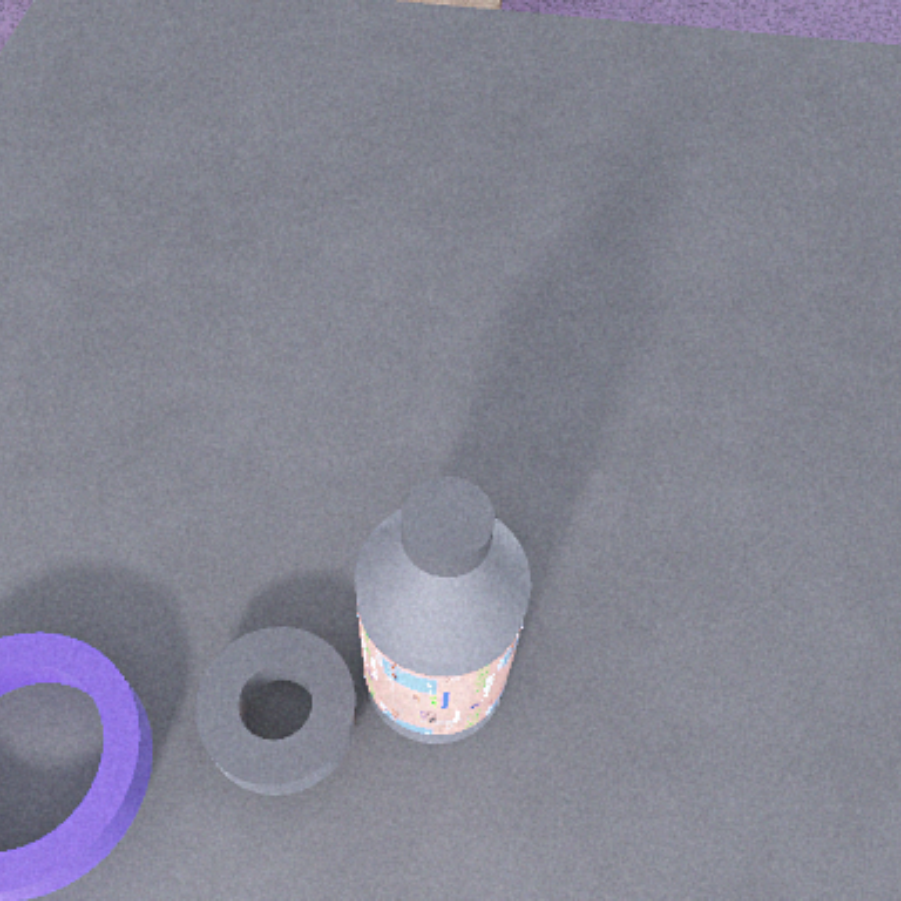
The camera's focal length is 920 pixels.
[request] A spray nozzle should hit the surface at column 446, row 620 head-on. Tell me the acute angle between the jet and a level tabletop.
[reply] Approximately 32°.
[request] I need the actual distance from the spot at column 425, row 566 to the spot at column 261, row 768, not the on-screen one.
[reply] Approximately 0.145 m.
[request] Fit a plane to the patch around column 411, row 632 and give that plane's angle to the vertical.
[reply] Approximately 32°.
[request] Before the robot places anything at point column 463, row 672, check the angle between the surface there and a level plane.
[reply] Approximately 89°.
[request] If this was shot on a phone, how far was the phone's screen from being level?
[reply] Approximately 32°.
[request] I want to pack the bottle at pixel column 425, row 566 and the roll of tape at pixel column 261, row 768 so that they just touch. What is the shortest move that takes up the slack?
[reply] Approximately 0.006 m.
